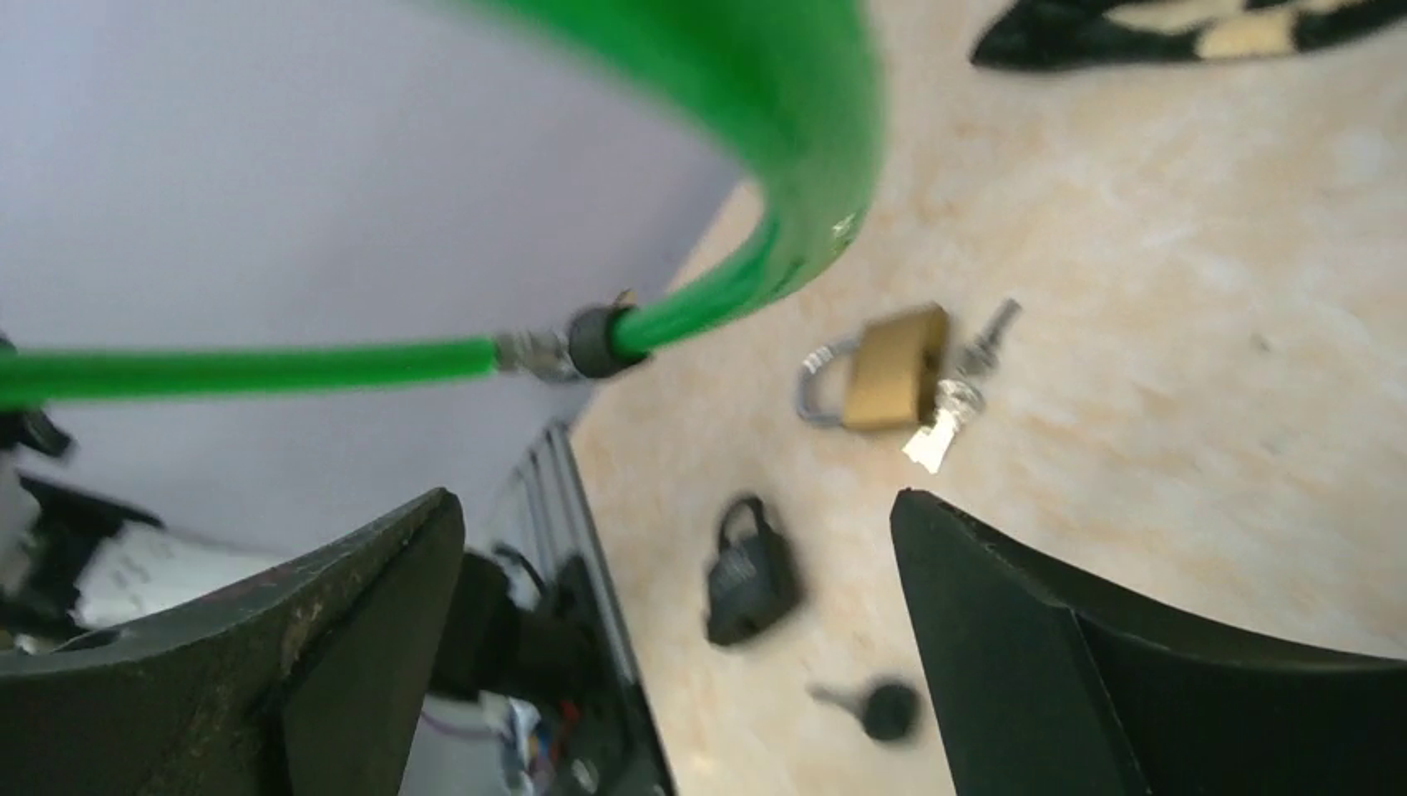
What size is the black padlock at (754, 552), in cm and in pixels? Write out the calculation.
Real size ≈ 7.9 cm
Endpoints: (752, 637), (756, 497)
Apparent size = √((756 − 752)² + (637 − 497)²) = 140 px
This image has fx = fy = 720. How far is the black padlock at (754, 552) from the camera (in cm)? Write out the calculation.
Distance from the camera = focal length × real size / apparent size = 720 × 7.9 / 140 = 40.6 cm
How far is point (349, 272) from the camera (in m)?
0.637
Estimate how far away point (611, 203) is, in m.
0.683
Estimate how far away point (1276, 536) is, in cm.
22.8
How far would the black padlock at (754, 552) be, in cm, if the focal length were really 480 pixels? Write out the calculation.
Distance from the camera = focal length × real size / apparent size = 480 × 7.9 / 140 = 27.1 cm
